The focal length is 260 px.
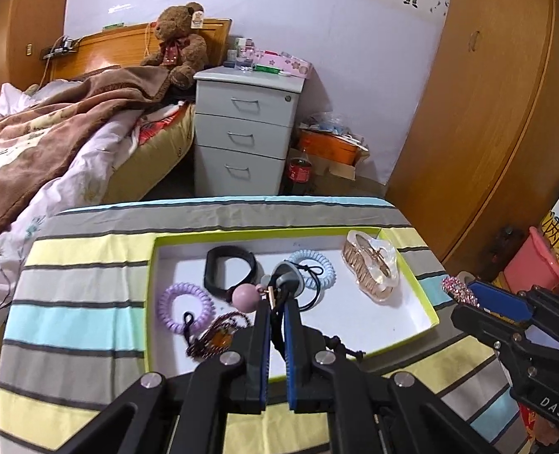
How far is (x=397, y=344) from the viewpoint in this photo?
203 mm

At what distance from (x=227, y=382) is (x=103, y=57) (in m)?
1.876

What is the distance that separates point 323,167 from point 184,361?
1130 millimetres

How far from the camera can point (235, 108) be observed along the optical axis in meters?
0.881

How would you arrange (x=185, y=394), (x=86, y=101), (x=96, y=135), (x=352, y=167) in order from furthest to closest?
(x=352, y=167)
(x=86, y=101)
(x=96, y=135)
(x=185, y=394)

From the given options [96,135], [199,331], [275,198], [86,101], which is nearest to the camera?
[199,331]

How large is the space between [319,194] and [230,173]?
486mm

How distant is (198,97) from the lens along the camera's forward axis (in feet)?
2.810

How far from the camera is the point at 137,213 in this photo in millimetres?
306

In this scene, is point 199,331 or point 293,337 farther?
point 199,331

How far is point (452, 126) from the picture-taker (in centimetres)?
77.1

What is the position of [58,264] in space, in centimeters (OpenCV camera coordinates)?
(-26.2, 4.0, 21.7)

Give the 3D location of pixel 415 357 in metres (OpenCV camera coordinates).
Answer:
(0.146, 0.137, 0.220)

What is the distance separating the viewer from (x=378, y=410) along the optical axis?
0.060 meters

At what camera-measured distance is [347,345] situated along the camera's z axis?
0.730 feet

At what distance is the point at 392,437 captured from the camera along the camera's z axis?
1.91 inches

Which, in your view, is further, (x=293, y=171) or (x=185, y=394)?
(x=293, y=171)

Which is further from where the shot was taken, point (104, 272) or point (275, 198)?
point (275, 198)

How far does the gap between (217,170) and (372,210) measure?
805 mm

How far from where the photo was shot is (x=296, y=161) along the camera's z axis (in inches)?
44.25

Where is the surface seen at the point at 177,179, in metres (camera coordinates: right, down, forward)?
(-0.506, -0.239, 1.188)

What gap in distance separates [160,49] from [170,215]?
1.071m

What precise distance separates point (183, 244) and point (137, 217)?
101mm
